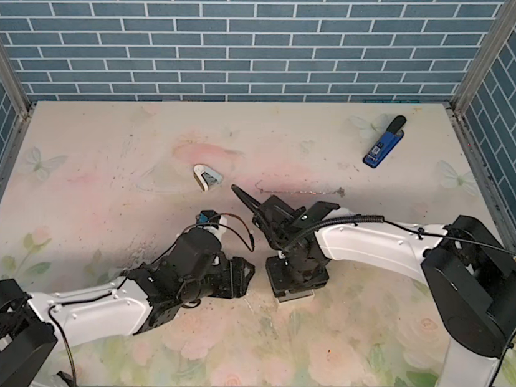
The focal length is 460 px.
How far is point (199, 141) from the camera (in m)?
1.16
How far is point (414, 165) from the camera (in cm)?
112.3
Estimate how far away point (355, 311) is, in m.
0.89
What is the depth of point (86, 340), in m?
0.54
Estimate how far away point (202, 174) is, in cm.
106.3
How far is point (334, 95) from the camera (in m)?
1.26
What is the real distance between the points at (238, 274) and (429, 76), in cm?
78.3
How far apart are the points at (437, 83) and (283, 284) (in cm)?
75.8
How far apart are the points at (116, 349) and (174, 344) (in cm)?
10.4
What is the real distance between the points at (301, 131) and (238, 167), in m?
0.20
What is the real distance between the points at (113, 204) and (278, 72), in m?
0.53
